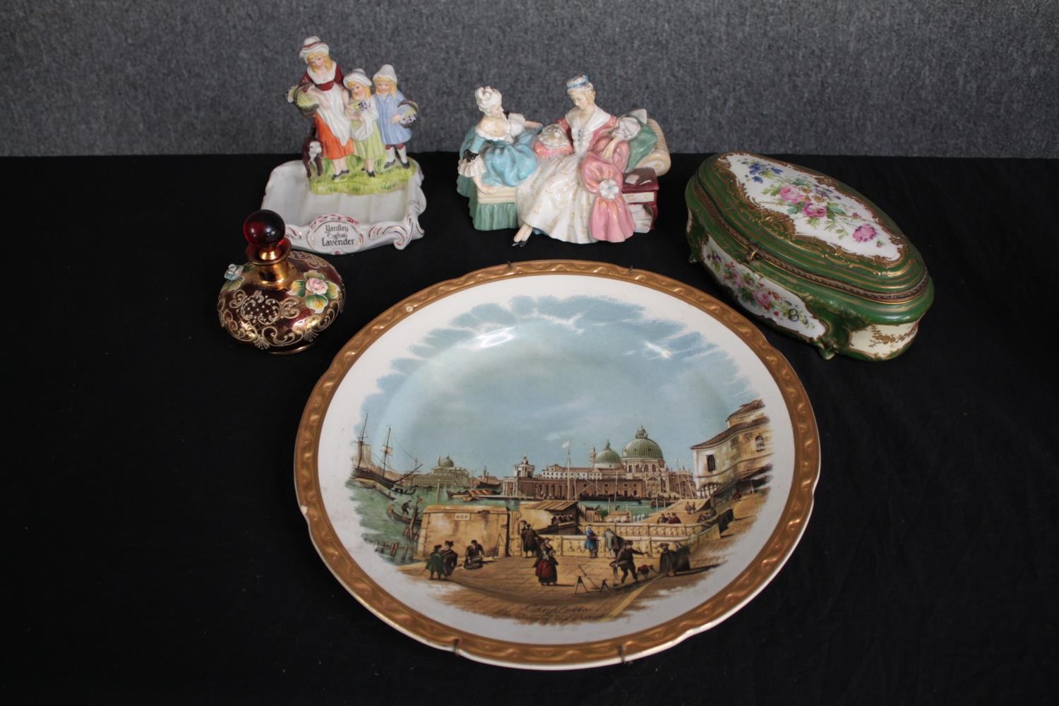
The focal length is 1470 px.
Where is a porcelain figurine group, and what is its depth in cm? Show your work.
Position in the image: (561, 171)
Edge pixels: (459, 164), (661, 173)
Apparent size = √((661 - 459)² + (173 - 164)²) = 202 px
True size ≈ 16.4 cm
Depth = focal length × true size / apparent size = 1470 × 16.4 / 202 = 119.3 cm
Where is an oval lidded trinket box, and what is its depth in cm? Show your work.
Position in the image: (808, 254)
Edge pixels: (692, 180), (918, 326)
Apparent size = √((918 - 692)² + (326 - 180)²) = 269 px
True size ≈ 20.4 cm
Depth = focal length × true size / apparent size = 1470 × 20.4 / 269 = 111.5 cm
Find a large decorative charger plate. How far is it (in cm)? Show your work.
Position in the image: (557, 464)
Edge pixels: (298, 472), (815, 455)
Apparent size = √((815 - 298)² + (472 - 455)²) = 517 px
True size ≈ 37.5 cm
Depth = focal length × true size / apparent size = 1470 × 37.5 / 517 = 106.6 cm
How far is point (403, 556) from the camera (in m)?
1.01
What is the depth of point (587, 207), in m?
1.20
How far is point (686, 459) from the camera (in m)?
1.07
